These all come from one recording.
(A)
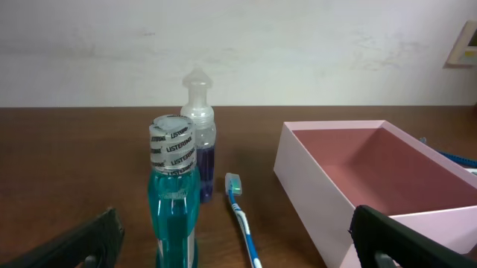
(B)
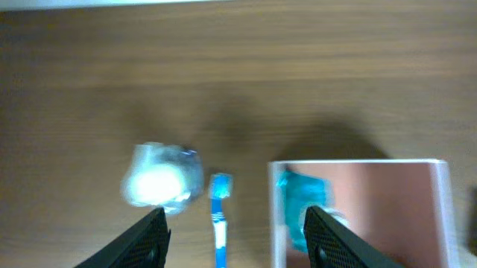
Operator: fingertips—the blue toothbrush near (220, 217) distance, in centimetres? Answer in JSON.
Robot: {"estimate_cm": 29.2}
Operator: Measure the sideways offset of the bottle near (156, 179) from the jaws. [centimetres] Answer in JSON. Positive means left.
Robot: {"left_cm": 8.2}
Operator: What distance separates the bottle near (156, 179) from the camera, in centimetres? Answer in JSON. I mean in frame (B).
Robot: {"estimate_cm": 24.3}
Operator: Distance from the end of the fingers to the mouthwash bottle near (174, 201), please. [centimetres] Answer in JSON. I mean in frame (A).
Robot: {"estimate_cm": 7.9}
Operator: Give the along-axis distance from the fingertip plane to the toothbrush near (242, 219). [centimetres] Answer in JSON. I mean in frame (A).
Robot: {"estimate_cm": 15.7}
